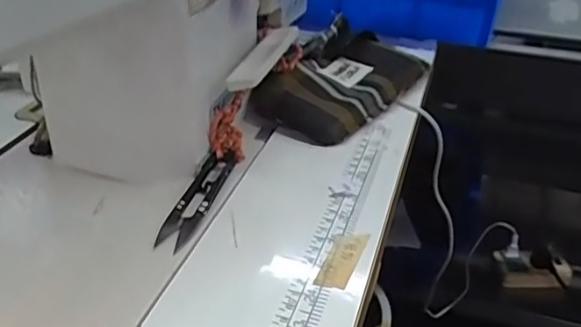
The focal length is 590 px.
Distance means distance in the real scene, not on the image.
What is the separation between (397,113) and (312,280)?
22.2cm

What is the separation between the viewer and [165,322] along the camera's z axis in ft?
1.002

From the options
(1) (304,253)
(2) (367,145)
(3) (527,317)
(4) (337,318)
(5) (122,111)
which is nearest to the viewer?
(4) (337,318)

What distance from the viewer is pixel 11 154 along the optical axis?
43.4 centimetres

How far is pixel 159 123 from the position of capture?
0.396 meters

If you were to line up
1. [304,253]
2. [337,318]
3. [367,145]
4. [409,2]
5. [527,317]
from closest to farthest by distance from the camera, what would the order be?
[337,318] < [304,253] < [367,145] < [409,2] < [527,317]

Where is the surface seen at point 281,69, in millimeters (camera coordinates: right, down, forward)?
(-8, -78, 486)

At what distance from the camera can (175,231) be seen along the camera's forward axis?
14.49 inches

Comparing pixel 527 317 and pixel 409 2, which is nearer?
pixel 409 2

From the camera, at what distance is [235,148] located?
42.9 centimetres

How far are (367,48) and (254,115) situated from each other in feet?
0.469

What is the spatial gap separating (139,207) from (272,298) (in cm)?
11.7

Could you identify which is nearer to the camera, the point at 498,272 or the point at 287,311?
the point at 287,311

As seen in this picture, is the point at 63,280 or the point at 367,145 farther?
the point at 367,145

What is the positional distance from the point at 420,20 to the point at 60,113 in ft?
1.696

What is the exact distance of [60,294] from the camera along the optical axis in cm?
32.3

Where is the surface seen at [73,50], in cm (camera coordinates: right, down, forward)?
(-14.1, -7.3, 37.9)

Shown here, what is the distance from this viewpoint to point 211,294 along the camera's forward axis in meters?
0.321

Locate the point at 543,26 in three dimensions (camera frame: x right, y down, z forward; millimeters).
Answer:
(358, -193, 829)

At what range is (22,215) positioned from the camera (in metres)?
0.375

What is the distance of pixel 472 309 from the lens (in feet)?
3.227

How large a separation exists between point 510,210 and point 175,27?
100.7 cm

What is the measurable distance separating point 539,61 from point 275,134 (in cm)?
40.3
